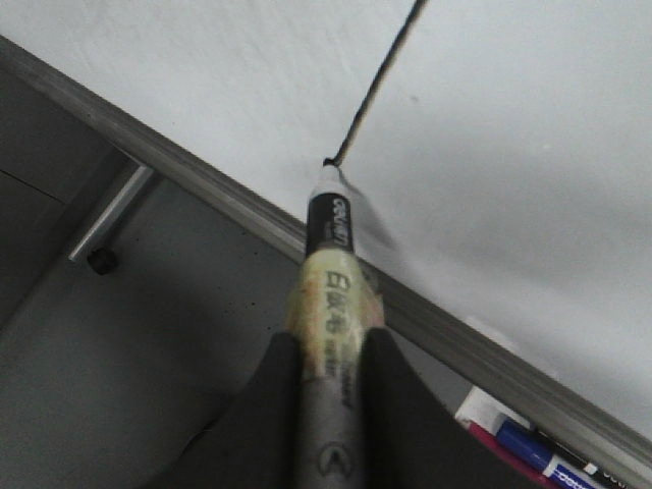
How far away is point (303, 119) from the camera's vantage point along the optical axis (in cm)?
18.4

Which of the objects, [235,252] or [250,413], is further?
[235,252]

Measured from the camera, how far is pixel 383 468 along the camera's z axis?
6.6cm

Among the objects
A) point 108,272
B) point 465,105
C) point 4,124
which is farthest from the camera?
point 108,272

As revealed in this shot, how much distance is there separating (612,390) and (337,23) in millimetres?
144

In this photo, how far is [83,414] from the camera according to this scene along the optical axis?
1139mm

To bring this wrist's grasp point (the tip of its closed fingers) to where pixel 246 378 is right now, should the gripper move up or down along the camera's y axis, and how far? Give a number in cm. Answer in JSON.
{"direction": "down", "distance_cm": 27.6}

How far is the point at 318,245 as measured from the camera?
140mm

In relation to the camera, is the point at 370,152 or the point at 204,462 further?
the point at 370,152

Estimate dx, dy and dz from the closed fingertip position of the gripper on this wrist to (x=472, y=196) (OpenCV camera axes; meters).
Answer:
(0.044, -0.044, 0.039)

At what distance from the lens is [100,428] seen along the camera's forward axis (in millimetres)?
1114

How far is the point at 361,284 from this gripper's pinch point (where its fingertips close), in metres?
0.02

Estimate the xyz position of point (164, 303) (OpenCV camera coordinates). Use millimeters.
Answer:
(-389, 162, 1175)

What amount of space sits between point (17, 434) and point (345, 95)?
1.34 m

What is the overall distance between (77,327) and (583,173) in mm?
1310

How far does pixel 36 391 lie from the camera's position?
120.1 cm

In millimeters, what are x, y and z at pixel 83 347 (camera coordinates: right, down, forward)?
(-592, 273, 1204)

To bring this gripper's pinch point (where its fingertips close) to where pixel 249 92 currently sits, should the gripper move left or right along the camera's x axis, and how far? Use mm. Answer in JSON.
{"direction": "left", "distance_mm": 32}

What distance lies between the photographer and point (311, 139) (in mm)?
186

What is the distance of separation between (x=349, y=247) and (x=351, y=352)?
0.04 meters

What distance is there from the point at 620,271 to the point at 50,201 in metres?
1.32

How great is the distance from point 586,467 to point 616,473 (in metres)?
0.15

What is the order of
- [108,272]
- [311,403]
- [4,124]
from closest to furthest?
1. [311,403]
2. [4,124]
3. [108,272]

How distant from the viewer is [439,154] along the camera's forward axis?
15.7 cm

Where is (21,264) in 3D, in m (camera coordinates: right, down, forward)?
(-0.763, 0.075, 1.246)

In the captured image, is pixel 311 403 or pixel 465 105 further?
pixel 465 105

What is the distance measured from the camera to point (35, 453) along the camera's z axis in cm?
113.3
